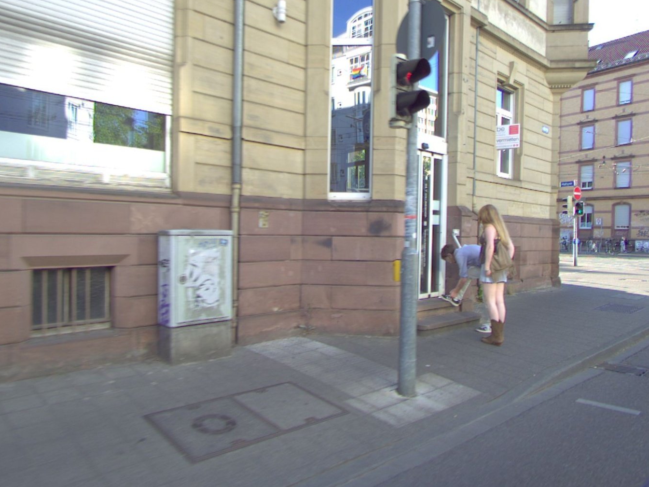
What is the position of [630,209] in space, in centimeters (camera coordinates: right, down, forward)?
(2794, -306, 4644)

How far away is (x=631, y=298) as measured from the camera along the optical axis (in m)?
10.8

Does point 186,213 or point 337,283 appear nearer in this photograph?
point 186,213

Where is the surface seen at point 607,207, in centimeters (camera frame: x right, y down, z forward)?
(2659, -329, 4765)

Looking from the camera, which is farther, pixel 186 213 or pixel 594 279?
pixel 594 279

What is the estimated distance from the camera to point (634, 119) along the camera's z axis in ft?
151

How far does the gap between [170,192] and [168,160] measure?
0.40 meters

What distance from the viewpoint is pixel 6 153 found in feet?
14.1

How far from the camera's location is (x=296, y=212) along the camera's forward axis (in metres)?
6.37

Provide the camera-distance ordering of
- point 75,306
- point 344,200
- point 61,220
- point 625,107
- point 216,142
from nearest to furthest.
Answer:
1. point 61,220
2. point 75,306
3. point 216,142
4. point 344,200
5. point 625,107

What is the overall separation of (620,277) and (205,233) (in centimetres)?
1568

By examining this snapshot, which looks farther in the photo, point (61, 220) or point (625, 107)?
point (625, 107)

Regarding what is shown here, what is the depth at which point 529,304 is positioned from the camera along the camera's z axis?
31.2ft

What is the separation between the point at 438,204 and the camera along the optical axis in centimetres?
776

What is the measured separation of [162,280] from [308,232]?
7.21 feet

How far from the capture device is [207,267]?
201 inches

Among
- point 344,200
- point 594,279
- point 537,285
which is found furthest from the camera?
point 594,279

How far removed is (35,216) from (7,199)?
0.27 m

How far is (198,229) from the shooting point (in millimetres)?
5012

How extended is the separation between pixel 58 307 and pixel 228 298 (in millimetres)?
1861

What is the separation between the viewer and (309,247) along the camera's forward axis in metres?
6.45

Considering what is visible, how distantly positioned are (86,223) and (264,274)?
7.34ft

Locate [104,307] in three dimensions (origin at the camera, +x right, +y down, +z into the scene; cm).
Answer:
(-233, 65, 492)
